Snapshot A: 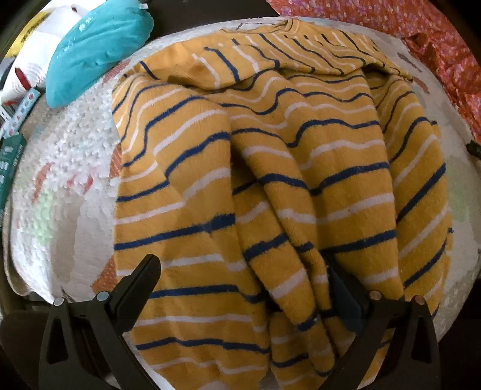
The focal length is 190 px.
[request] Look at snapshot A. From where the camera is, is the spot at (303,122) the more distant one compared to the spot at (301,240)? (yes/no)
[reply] Yes
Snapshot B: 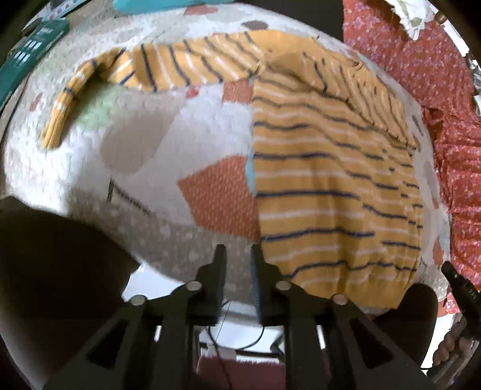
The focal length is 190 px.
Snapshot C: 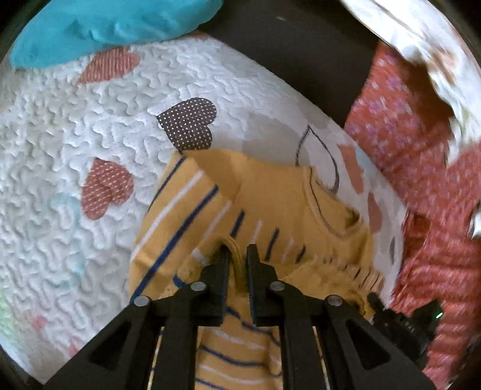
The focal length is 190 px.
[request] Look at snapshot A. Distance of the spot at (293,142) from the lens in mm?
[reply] It's about 116 millimeters away.
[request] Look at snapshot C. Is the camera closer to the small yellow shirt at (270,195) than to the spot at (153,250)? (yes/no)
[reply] No
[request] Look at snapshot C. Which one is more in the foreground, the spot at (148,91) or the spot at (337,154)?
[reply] The spot at (148,91), by the look of it.
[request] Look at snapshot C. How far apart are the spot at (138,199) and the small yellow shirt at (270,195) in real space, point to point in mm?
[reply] I get 138 millimeters.
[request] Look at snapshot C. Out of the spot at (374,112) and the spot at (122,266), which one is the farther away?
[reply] It would be the spot at (374,112).
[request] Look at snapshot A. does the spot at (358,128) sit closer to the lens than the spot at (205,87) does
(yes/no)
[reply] Yes
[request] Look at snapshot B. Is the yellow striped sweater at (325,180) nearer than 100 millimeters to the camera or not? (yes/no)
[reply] No
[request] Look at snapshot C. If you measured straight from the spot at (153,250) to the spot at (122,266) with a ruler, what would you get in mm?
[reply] My estimate is 43 millimeters.
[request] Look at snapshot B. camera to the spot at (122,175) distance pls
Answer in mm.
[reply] Maybe 172 millimeters.
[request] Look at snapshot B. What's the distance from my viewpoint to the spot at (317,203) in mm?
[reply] 188 millimeters from the camera.
